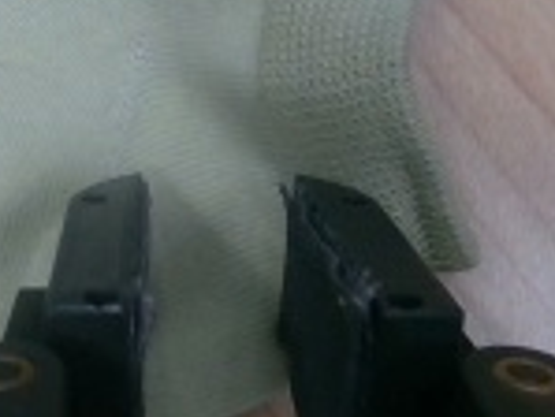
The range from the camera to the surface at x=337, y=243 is 0.08 m.
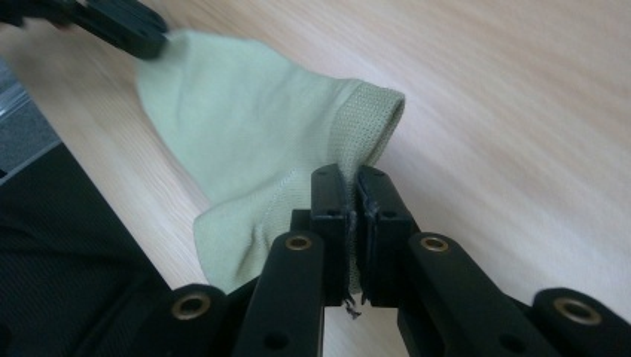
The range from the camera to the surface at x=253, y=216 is 0.16 m.
